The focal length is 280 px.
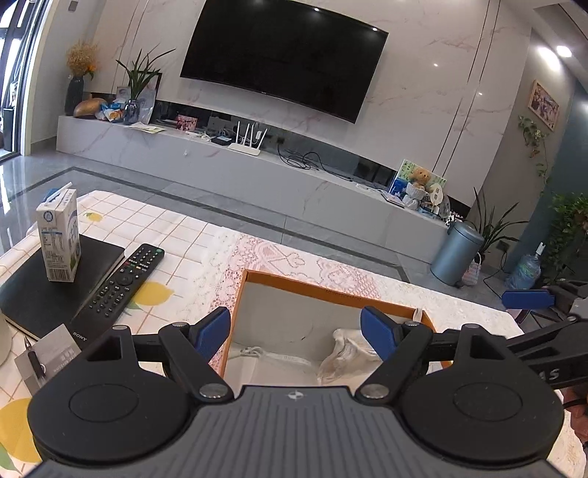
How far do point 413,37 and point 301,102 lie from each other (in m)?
0.950

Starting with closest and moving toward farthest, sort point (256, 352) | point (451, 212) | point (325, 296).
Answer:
1. point (325, 296)
2. point (256, 352)
3. point (451, 212)

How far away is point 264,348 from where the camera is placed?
0.316 meters

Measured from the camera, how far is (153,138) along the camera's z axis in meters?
1.510

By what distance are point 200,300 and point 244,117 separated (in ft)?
5.398

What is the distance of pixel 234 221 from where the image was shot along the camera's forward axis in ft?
4.794

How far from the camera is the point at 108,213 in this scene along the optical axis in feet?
1.470

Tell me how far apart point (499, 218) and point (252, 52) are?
230.8 centimetres

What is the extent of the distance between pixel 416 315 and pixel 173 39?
7.034ft

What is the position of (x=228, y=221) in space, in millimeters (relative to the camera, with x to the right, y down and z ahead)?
(-357, -133, 1437)

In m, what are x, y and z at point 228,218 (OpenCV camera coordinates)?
(-0.363, -0.149, 1.458)

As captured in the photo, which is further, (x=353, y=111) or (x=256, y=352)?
(x=353, y=111)

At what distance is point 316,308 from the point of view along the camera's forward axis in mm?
287

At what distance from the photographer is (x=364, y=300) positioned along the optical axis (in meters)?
0.285

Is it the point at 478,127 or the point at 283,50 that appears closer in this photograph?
the point at 283,50

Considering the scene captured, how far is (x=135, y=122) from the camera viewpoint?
1550mm

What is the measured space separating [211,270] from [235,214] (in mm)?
1156

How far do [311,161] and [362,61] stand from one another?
0.777 m

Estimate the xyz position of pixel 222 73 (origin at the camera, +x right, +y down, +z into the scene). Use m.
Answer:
(-0.463, -1.093, 1.456)

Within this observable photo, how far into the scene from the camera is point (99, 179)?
1372mm

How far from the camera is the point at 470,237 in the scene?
1508 millimetres

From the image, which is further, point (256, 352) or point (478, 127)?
point (478, 127)

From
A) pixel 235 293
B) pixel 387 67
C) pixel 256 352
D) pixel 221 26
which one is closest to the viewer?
pixel 256 352
